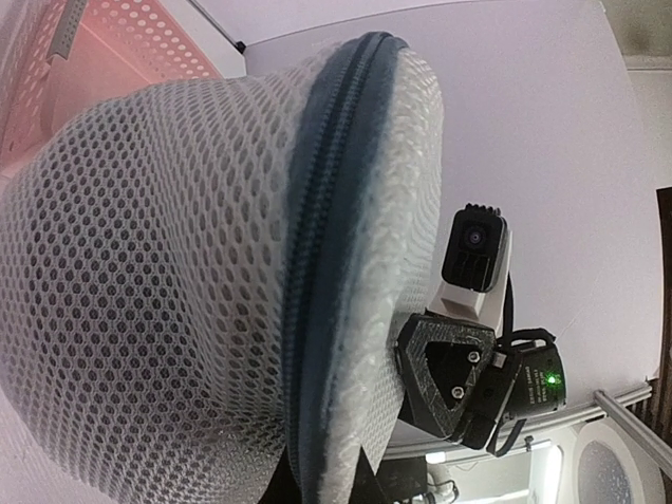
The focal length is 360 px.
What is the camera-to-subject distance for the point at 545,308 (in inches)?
28.59

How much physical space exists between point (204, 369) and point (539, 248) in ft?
2.643

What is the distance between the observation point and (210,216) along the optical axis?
7.3cm

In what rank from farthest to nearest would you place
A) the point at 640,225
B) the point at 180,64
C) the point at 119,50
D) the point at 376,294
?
the point at 640,225 → the point at 180,64 → the point at 119,50 → the point at 376,294

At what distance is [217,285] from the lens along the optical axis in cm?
7.5

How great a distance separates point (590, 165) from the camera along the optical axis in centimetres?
68.5

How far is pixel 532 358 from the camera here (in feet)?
0.759

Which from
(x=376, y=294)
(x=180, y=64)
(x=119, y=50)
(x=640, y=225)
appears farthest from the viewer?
(x=640, y=225)

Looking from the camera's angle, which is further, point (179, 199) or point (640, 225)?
point (640, 225)

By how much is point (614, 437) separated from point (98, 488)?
3.518 m

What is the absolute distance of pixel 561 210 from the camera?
2.318ft

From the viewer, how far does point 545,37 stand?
68.1 centimetres

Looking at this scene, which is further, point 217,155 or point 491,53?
point 491,53

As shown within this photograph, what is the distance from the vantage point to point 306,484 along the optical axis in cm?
6.1

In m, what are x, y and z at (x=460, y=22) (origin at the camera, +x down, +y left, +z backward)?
(-0.554, -0.305, -0.719)

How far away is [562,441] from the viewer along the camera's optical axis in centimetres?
305.4

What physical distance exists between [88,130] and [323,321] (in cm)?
8.2

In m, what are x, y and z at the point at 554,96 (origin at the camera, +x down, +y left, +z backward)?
(-0.363, -0.518, -0.691)

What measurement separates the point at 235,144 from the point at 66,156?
53 millimetres

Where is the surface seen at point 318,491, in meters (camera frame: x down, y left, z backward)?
(0.047, 0.003, -0.060)

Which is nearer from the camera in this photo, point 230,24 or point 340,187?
point 340,187

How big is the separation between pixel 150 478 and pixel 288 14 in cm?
87.2

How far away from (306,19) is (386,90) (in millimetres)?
852
